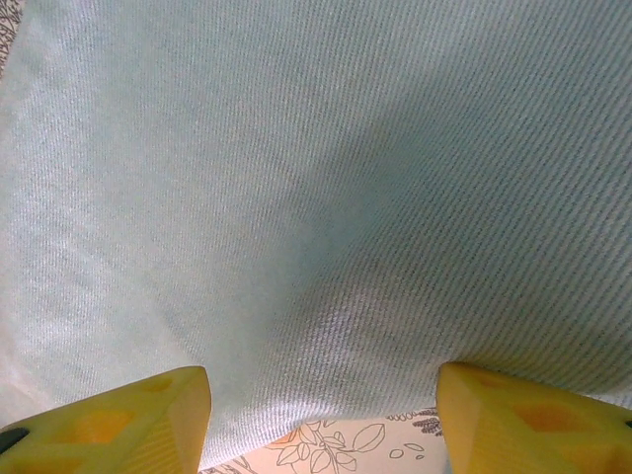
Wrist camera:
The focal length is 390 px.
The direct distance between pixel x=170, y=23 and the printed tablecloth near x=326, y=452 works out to 166 mm.
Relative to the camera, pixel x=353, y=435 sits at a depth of 147 mm.
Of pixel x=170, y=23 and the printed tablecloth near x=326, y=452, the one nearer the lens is pixel x=170, y=23.
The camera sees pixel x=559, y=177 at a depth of 79 mm.
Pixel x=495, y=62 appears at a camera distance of 85 mm.
